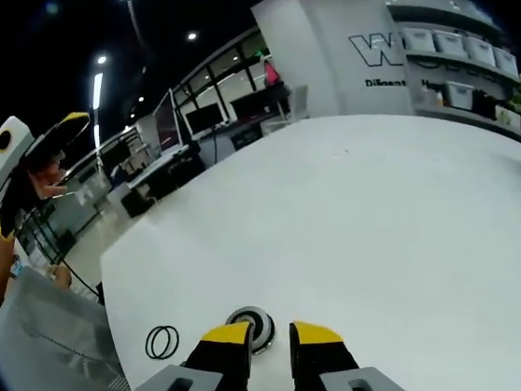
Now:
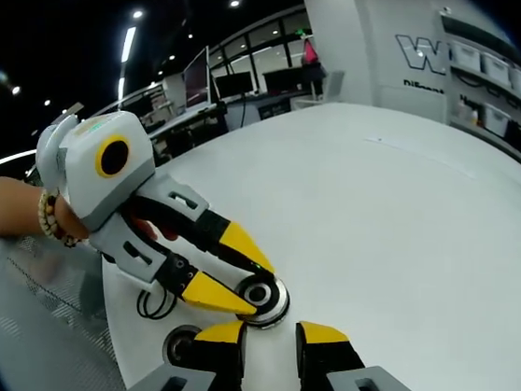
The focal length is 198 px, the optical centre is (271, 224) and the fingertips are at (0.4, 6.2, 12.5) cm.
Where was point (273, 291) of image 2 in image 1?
[258, 317]
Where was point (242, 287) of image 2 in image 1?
[232, 319]
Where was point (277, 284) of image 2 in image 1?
[259, 314]
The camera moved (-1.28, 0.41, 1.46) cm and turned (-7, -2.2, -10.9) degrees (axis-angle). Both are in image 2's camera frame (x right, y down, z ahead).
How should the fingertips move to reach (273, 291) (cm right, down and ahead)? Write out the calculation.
Match in image 1: (258, 317)
Lens distortion: too large to triangulate
Depth ≈ 13.5 cm
Right of the camera = (x − centre x) × depth / focal length = (273 − 271) × 13.5 / 198 = 0.1 cm
Down from the camera = (y − centre y) × depth / focal length = (291 − 224) × 13.5 / 198 = 4.6 cm
From the fingertips = (right, down, depth) − fingertips = (0.1, 4.6, 13.5) − (0.4, 6.2, 12.5) = (-0.3, -1.6, 1.0) cm
Between the fingers? maybe
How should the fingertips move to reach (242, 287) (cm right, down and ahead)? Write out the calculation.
Match in image 1: (232, 319)
Lens distortion: too large to triangulate
Depth ≈ 14.1 cm
Right of the camera ≈ -2.2 cm
Down from the camera ≈ 4.7 cm
From the fingertips = (right, down, depth) − fingertips = (-2.2, 4.7, 14.1) − (0.4, 6.2, 12.5) = (-2.6, -1.5, 1.6) cm
Between the fingers? no
